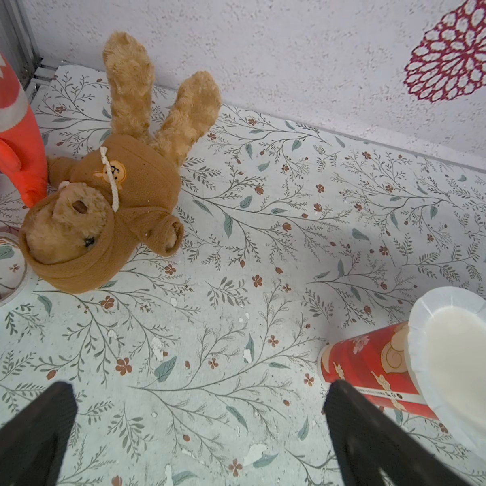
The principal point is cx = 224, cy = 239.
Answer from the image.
Please determine the vector pointing from the gripper's fingertips to the brown teddy, with components in centimetres along the camera axes (x right, y up, z backward). -> -10.5, 8.5, -20.0
